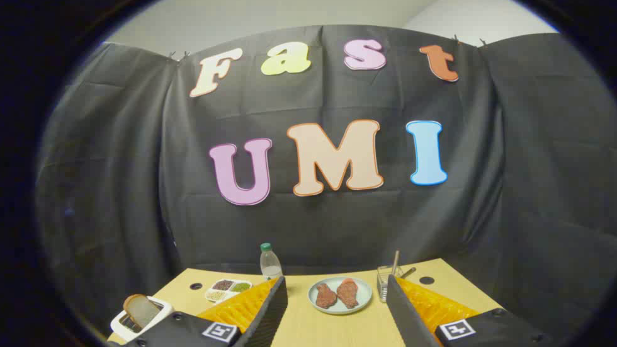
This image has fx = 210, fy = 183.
Camera distance of the table at x=330, y=337 in mm?

Maybe 357 mm.

Let me know the depth of the spot at x=444, y=150. (in mm)

I'd estimate 776 mm.

Guess how far the spot at x=376, y=319 is from the lens. (in mm)

About 409 mm.

Quick one: depth of the spot at x=429, y=170 in mm?

It's 781 mm away.

